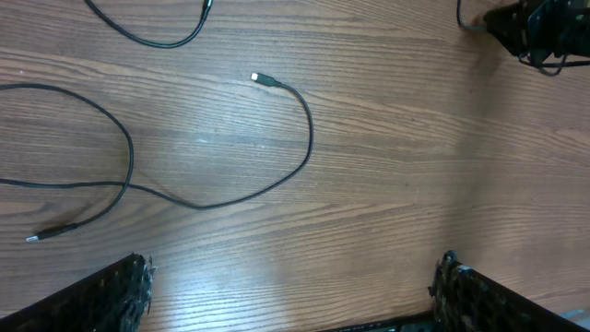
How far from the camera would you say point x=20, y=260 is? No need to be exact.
Roughly 33 centimeters from the viewpoint.

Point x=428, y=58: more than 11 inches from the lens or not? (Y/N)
Y.

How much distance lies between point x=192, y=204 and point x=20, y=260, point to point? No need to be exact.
~19 centimeters

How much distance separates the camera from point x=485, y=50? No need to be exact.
It's about 55 centimeters away.

